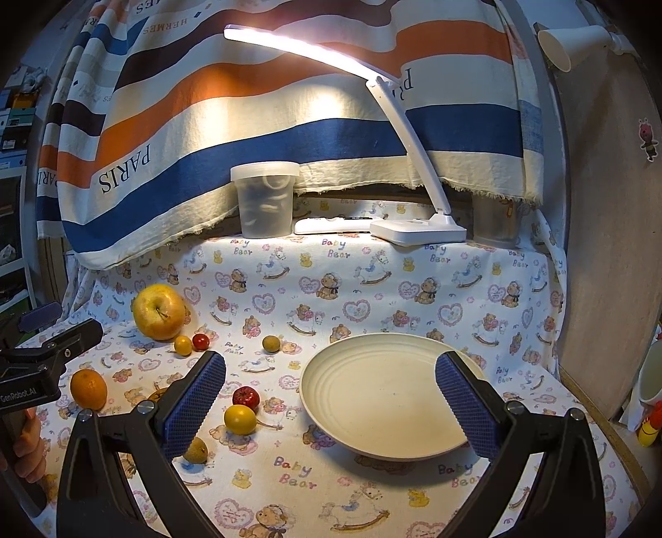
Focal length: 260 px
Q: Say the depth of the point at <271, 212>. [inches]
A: About 13.5 inches from the camera.
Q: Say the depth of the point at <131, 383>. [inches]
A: About 8.8 inches from the camera.
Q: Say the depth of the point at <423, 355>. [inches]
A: About 11.7 inches from the camera.
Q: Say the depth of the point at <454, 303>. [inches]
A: About 12.7 inches from the camera.
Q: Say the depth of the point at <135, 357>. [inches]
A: About 10.9 inches from the camera.
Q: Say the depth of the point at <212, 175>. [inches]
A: About 12.5 inches from the camera.
